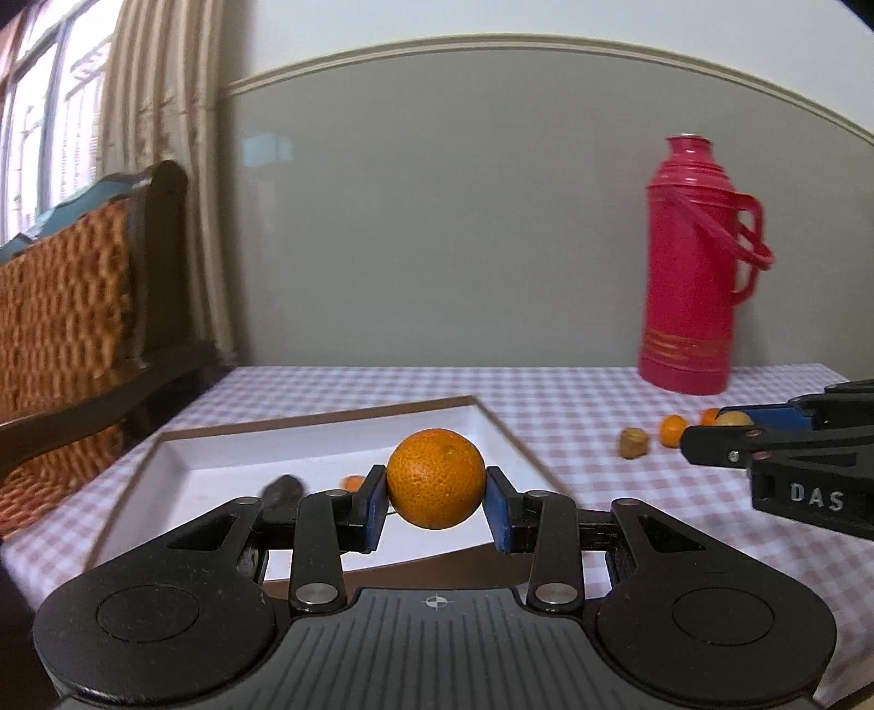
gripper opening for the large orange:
1.3 inches
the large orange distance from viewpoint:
5.1 inches
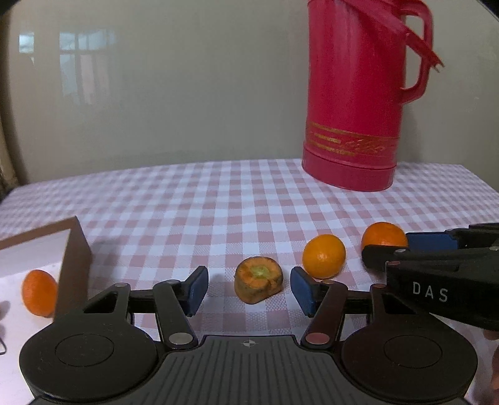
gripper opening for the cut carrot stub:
1.4 inches
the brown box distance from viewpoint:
5.7 inches
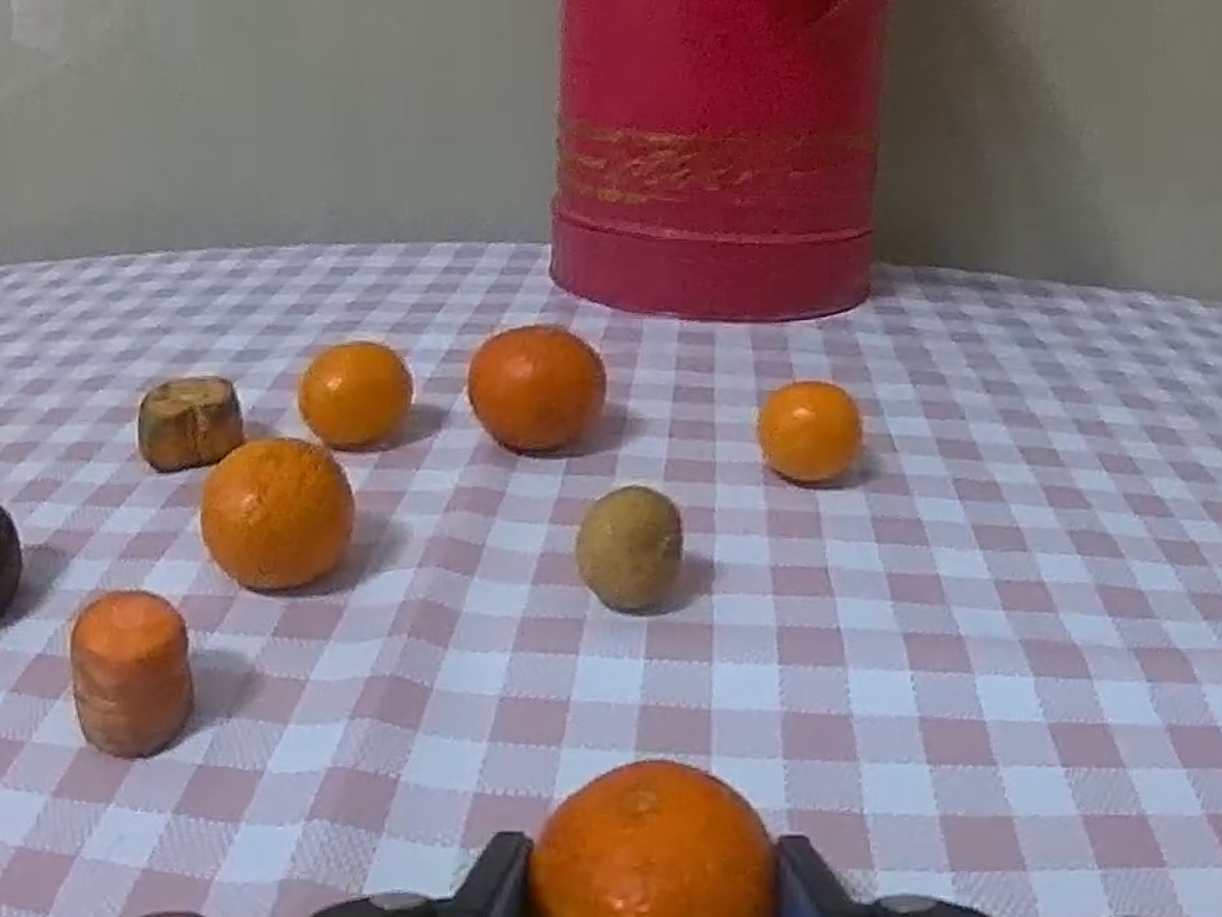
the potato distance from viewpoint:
9.1 inches
